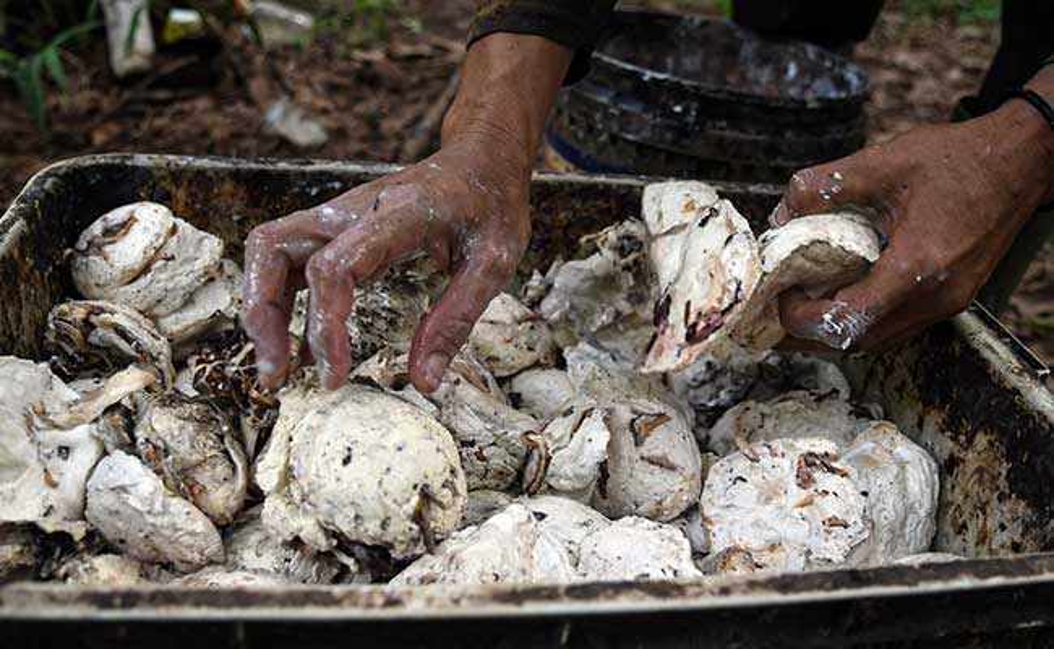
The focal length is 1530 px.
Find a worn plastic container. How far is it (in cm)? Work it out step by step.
Pixel: (707, 103)
Edge pixels: (555, 109), (863, 103)
Size in pixels = √((863 − 555)² + (109 − 103)²) = 308 px
True size ≈ 26.0 cm
Distance = focal length × true size / size in pixels = 1530 × 26.0 / 308 = 129.2 cm
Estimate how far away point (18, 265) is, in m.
0.960
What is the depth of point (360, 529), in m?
0.823
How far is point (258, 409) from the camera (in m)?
0.917
